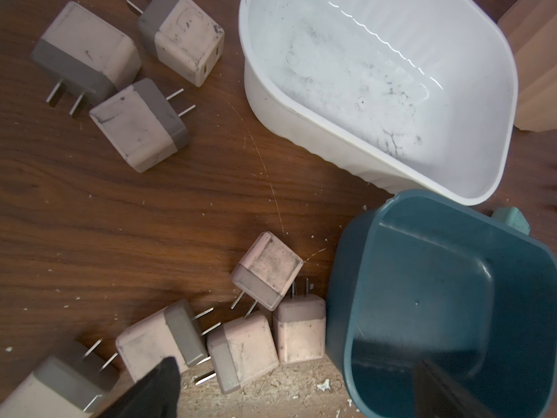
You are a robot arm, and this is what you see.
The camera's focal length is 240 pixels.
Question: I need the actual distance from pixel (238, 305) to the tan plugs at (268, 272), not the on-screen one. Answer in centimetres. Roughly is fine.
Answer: 4 cm.

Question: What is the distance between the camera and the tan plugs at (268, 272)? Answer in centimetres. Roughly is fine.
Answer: 18 cm.

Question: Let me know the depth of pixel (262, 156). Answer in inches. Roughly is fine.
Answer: 8 in.

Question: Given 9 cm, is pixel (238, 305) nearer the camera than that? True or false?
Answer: False.

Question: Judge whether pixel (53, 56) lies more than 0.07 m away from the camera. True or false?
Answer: True.

